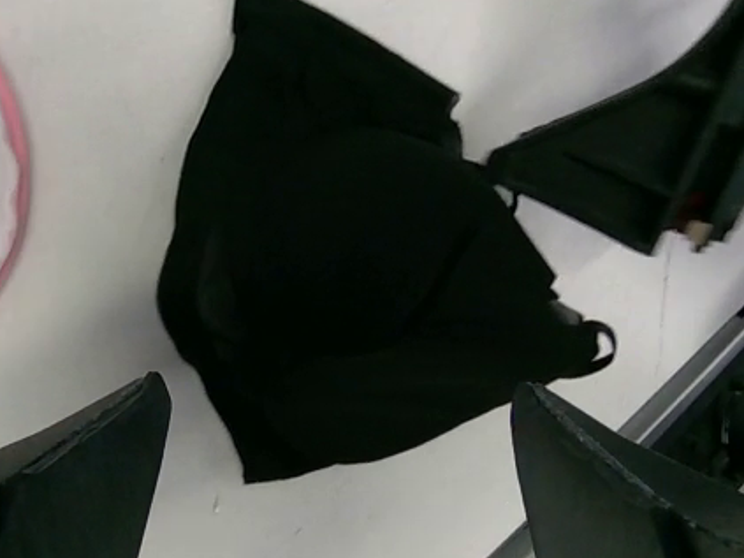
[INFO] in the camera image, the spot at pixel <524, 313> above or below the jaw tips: above
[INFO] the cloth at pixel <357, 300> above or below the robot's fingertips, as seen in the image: above
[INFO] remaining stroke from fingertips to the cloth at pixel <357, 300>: 8.6 cm
